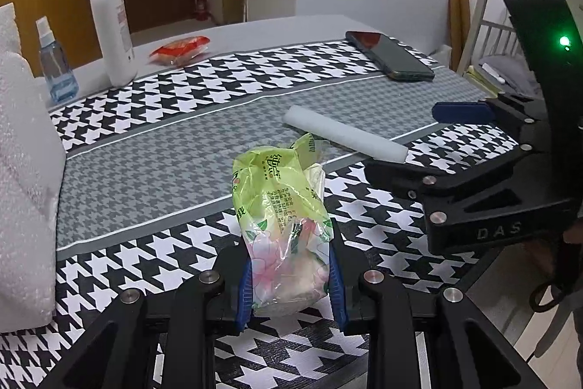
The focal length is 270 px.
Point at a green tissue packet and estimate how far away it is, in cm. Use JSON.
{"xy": [283, 215], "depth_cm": 10.3}
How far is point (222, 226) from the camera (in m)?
0.16
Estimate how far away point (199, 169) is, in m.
0.19
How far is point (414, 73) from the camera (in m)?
0.31
